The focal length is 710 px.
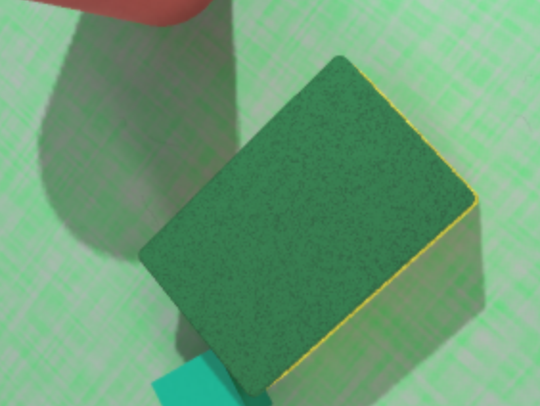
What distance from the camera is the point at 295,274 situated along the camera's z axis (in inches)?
8.49

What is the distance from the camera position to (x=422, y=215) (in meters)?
0.20

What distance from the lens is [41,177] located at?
28.8cm

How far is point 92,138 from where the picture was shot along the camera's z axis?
280 mm

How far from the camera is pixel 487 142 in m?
0.23

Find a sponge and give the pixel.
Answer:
(305, 225)

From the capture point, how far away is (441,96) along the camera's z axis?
23.7cm

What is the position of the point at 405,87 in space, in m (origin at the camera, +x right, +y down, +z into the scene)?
(0.046, -0.040, 0.241)

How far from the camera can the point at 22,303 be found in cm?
29.1

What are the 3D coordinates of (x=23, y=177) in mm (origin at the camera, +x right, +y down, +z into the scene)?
(-98, -10, 291)

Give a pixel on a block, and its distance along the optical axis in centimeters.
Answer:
(205, 401), 24.2 centimeters

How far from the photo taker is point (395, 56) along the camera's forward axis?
9.53 inches
